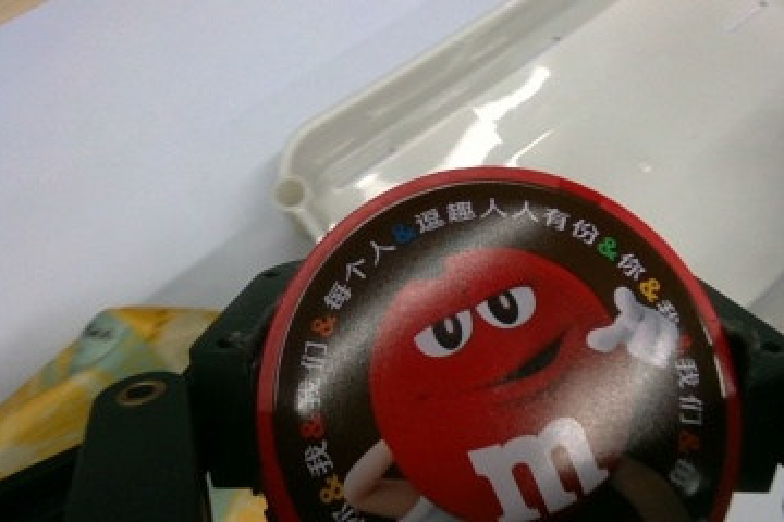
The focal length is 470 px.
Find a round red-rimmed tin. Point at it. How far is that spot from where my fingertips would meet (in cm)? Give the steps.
Where the fingertips would meet: at (469, 292), depth ≈ 11.4 cm
Round red-rimmed tin: at (517, 214), depth ≈ 7.2 cm
Ahead = object depth - fingertip depth = 7.2 - 11.4 = -4.2 cm
Right of the fingertips ≈ 0.4 cm
Down from the fingertips ≈ -1.5 cm
Total distance = √(ahead² + right² + down²) = √((-4.2)² + 0.4² + (-1.5)²) = 4.5 cm
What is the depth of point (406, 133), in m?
0.25
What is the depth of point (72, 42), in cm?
25.7
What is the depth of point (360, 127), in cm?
23.1
